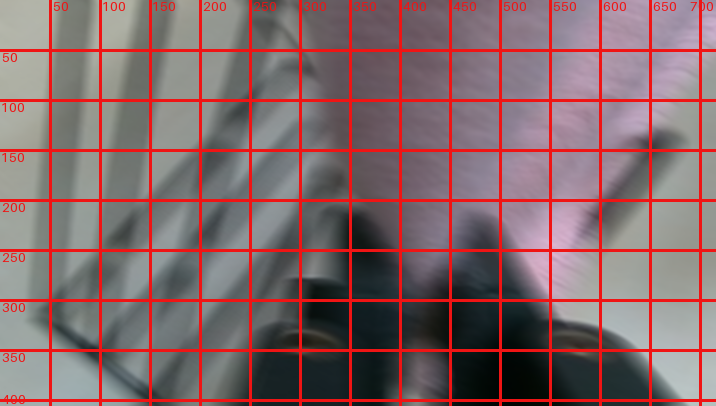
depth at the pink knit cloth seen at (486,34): 6.9 cm
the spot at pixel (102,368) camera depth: 25.5 cm
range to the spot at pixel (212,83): 33.8 cm
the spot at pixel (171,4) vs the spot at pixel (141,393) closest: The spot at pixel (141,393)
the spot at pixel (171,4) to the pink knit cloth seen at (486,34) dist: 33.6 cm
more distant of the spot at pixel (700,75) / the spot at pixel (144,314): The spot at pixel (700,75)
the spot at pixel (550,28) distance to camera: 6.9 cm
